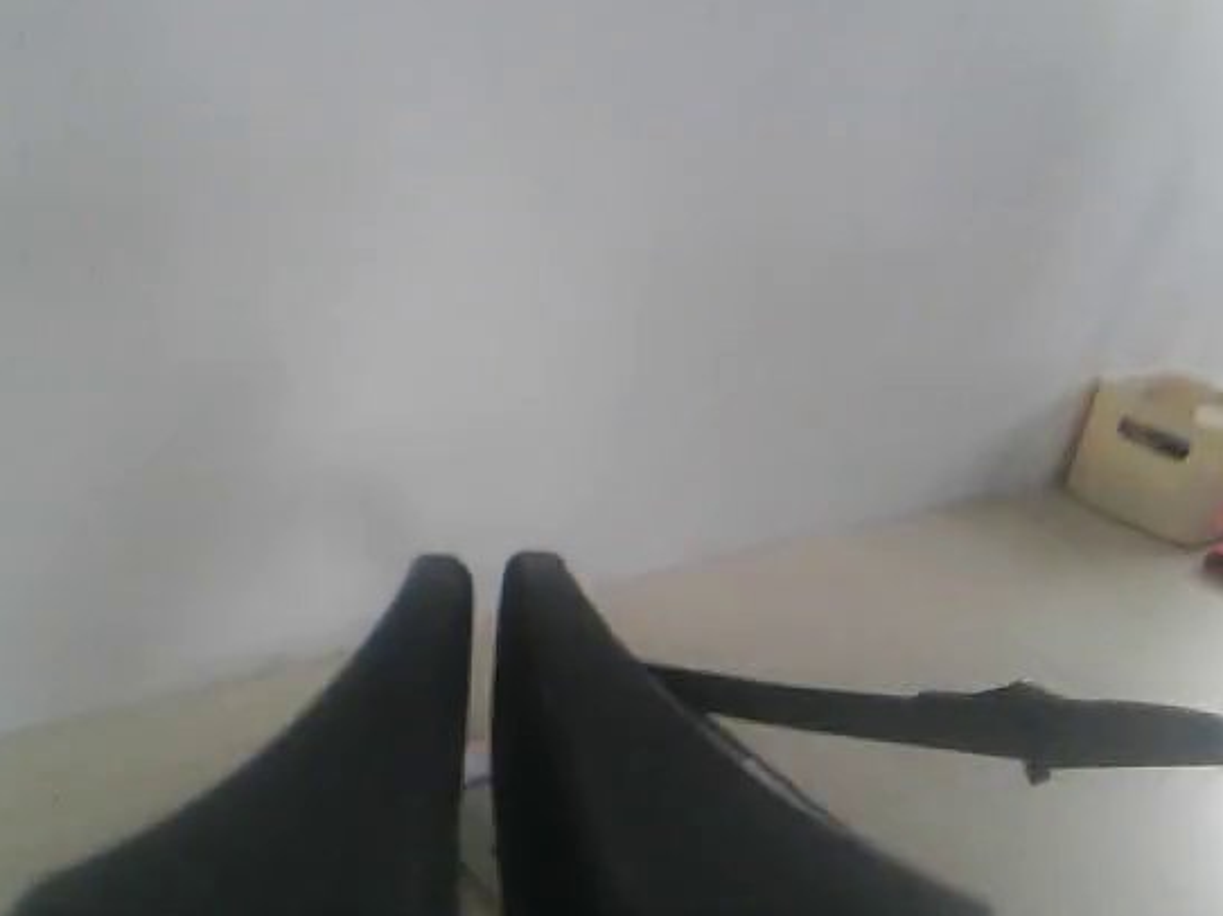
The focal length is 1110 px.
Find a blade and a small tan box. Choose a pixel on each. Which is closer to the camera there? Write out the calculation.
Blade: at (863, 705), depth ≈ 58.7 cm
Small tan box: at (1154, 456), depth ≈ 98.4 cm
Compare the depths: 58.7 < 98.4
Closer to the camera: blade
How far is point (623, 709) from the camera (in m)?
0.08
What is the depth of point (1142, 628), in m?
0.84
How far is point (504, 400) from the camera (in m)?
0.67
